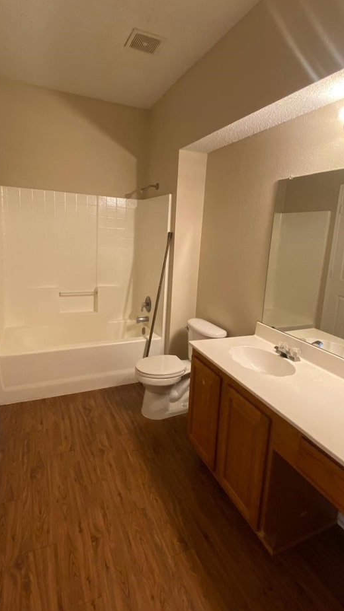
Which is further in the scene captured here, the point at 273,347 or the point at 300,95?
the point at 273,347

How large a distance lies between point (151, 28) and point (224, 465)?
254 cm

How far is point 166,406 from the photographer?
2.46m

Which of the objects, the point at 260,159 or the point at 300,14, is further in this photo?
the point at 260,159

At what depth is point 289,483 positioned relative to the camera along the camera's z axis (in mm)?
1385

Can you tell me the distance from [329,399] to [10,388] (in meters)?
2.32

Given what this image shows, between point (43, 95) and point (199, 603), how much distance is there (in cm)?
359

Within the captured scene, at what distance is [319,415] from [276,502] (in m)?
0.48

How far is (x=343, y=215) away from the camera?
150cm

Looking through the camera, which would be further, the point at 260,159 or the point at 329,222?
the point at 260,159

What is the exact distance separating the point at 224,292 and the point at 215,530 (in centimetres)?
149

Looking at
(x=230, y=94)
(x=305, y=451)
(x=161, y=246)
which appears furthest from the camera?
(x=161, y=246)

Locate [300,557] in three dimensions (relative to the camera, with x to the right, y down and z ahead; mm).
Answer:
(584, 1143, 1483)

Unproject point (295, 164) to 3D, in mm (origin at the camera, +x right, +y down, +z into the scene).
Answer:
(707, -811, 1719)

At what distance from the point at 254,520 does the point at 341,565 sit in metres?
0.45

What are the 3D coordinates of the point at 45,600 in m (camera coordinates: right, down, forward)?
(-0.49, 1.13, 1.28)

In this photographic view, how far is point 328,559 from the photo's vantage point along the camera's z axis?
1484 mm

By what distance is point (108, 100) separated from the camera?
2.88m

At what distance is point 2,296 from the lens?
2.87 meters

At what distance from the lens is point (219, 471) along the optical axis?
5.59 feet

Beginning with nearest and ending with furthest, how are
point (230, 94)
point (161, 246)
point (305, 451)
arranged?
point (305, 451) → point (230, 94) → point (161, 246)

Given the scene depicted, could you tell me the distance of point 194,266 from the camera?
279 cm

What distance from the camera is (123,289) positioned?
3.46m
